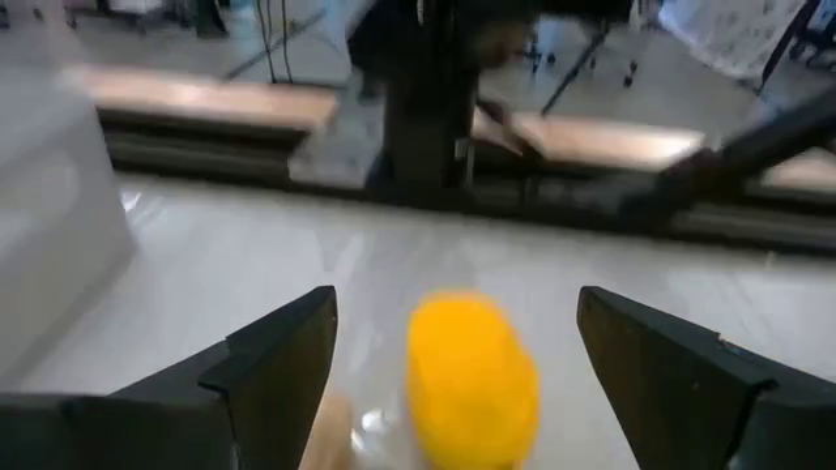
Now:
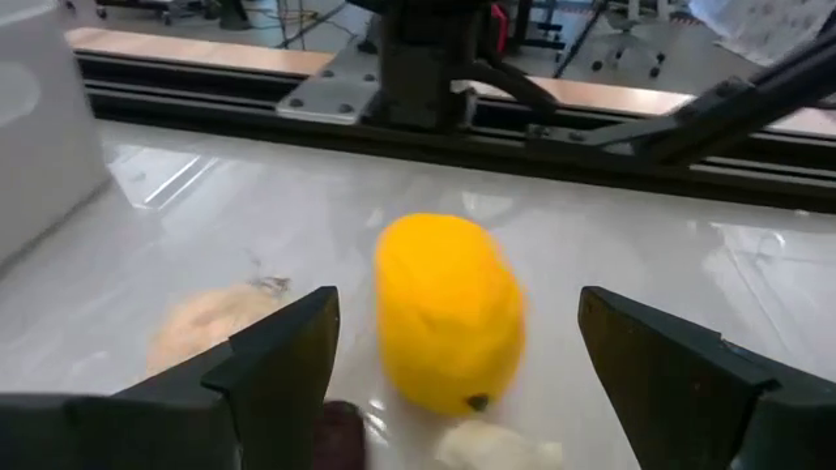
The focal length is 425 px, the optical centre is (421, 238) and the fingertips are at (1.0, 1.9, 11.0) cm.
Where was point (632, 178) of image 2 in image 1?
[620, 231]
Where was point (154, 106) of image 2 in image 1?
[162, 160]
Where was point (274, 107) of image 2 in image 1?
[283, 166]
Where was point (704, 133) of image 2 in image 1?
[683, 195]
